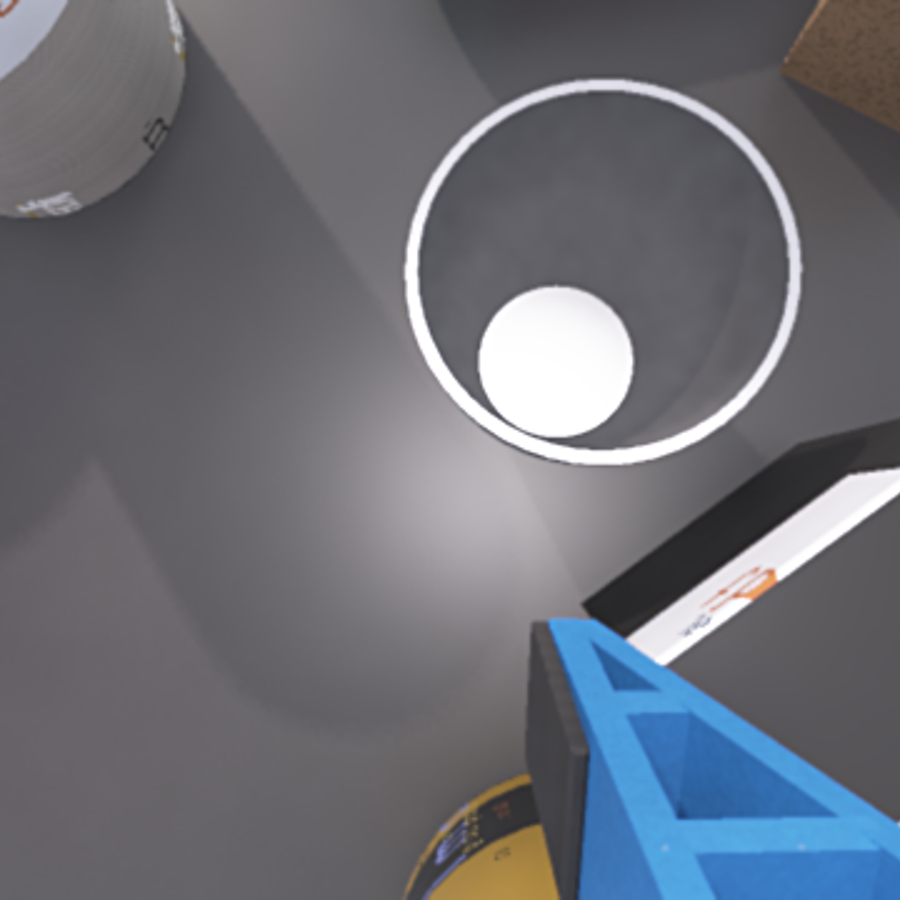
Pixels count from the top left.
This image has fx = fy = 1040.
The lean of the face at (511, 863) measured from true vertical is 0 deg.
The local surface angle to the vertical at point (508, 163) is 4 deg.
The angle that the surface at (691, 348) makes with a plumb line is 7 deg.
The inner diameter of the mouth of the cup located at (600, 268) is 4.9 cm.
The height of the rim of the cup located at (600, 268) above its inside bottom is 7.8 cm.
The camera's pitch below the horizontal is 86 deg.
